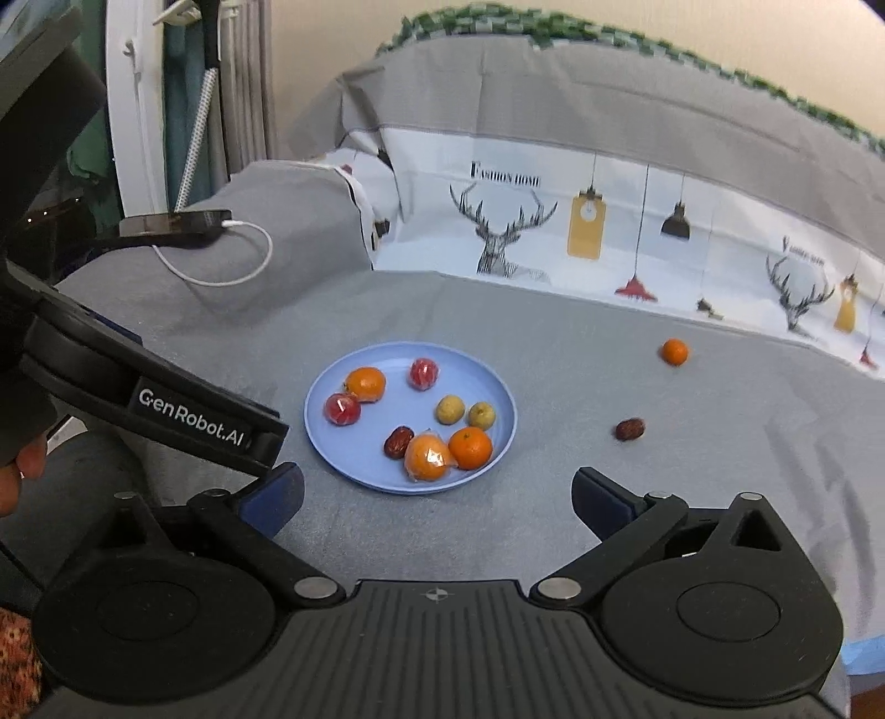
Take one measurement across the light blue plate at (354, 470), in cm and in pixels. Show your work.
Real span ≈ 19.8 cm
Edges: (303, 418), (518, 418)
Apparent span = 518 - 303 = 215 px
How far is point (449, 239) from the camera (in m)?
0.711
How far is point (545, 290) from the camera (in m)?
0.635
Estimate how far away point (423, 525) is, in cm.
31.2
